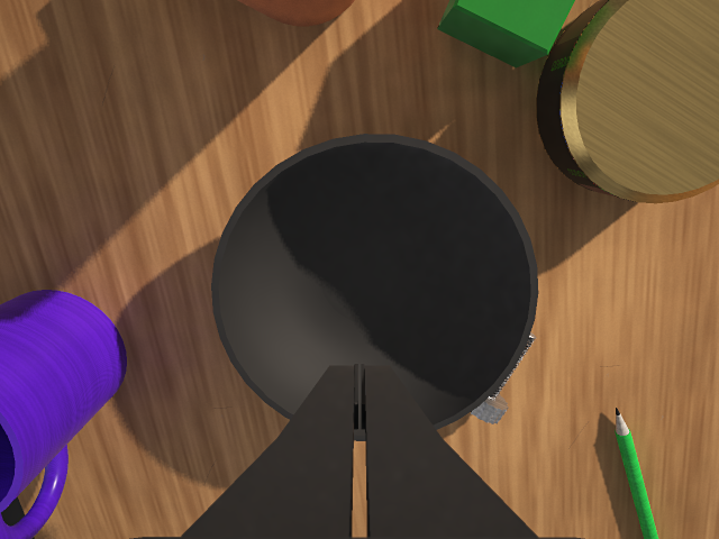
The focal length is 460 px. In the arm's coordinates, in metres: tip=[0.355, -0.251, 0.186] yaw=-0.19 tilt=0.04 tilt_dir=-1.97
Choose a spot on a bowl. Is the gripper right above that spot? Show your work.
Bowl: pixel (375, 275)
Going straight down, the gripper lands at: (361, 271)
Gap right in the image: about 0.007 m
Gap up in the image: about -0.002 m
Image right, in the arm's axes = (cos(yaw), sin(yaw)) = (cos(-0.19), sin(-0.19)) = (0.982, -0.189)
Image up, in the arm's axes = (-sin(yaw), cos(yaw)) = (0.189, 0.982)
Move = gap right * image right + gap up * image up = 0.007 * (0.982, -0.189) + (-0.002) * (0.189, 0.982) = (0.006, -0.003) m
Target = tip + move = (0.355, -0.251) + (0.006, -0.003) = (0.361, -0.254) m
Length of the move = sqrt(0.006^2 + (-0.003)^2) = 0.007 m
Lined up (within 0.02 m)? 0.007 < 0.02, so yes
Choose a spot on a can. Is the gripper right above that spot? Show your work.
Can: pixel (635, 99)
Going straight down, the gripper lands at: (361, 271)
Gap right in the image: about 0.102 m
Gap up in the image: about 0.077 m
Image right, in the arm's axes = (cos(yaw), sin(yaw)) = (cos(-0.19), sin(-0.19)) = (0.982, -0.189)
Image up, in the arm's axes = (-sin(yaw), cos(yaw)) = (0.189, 0.982)
Move = gap right * image right + gap up * image up = 0.102 * (0.982, -0.189) + 0.077 * (0.189, 0.982) = (0.115, 0.056) m
Target = tip + move = (0.355, -0.251) + (0.115, 0.056) = (0.470, -0.195) m
Length of the move = sqrt(0.115^2 + 0.056^2) = 0.128 m
Lined up (within 0.02 m)? 0.128 >= 0.02, so no
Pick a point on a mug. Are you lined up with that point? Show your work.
Mug: pixel (49, 392)
Going straight down, the gripper lands at: (361, 271)
Gap right in the image: about -0.125 m
Gap up in the image: about -0.035 m
Image right, in the arm's axes = (cos(yaw), sin(yaw)) = (cos(-0.19), sin(-0.19)) = (0.982, -0.189)
Image up, in the arm's axes = (-sin(yaw), cos(yaw)) = (0.189, 0.982)
Move = gap right * image right + gap up * image up = -0.125 * (0.982, -0.189) + (-0.035) * (0.189, 0.982) = (-0.129, -0.011) m
Target = tip + move = (0.355, -0.251) + (-0.129, -0.011) = (0.226, -0.262) m
Length of the move = sqrt((-0.129)^2 + (-0.011)^2) = 0.129 m
Lined up (within 0.02 m)? 0.129 >= 0.02, so no
